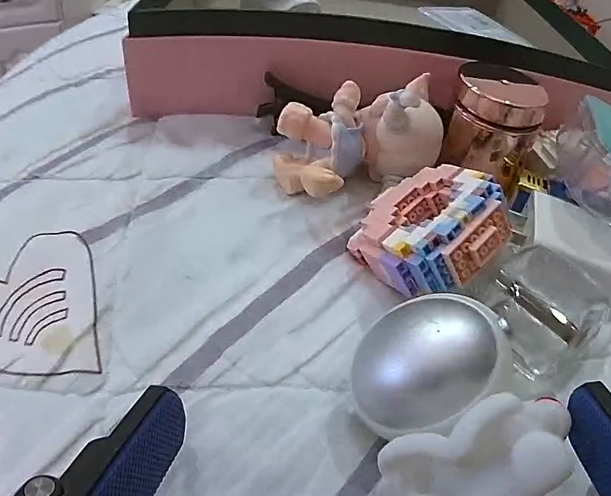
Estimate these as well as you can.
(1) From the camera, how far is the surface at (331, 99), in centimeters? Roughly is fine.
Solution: 22
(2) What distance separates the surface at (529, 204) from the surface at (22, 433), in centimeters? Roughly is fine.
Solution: 21
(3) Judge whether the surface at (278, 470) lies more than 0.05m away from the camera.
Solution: yes
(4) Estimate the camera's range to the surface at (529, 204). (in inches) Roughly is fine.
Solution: 7
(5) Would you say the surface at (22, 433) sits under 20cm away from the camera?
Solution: yes
